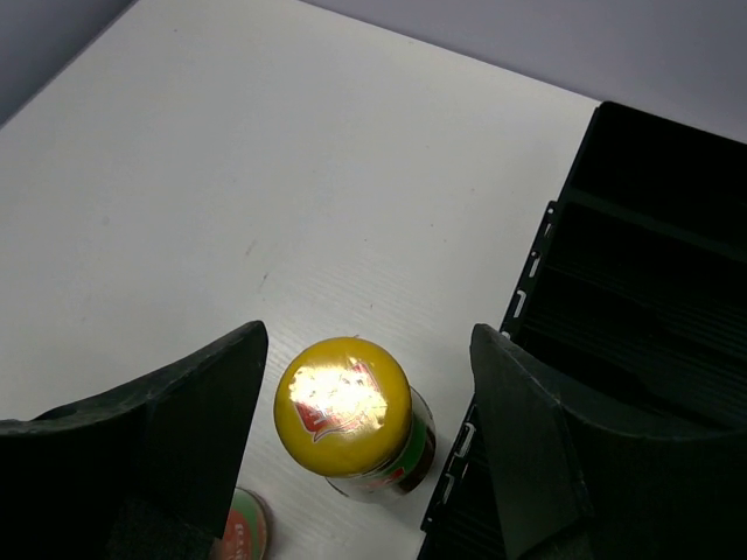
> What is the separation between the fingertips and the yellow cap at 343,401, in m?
approx. 0.049 meters
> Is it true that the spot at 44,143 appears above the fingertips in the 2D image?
yes
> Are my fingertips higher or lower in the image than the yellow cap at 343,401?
higher
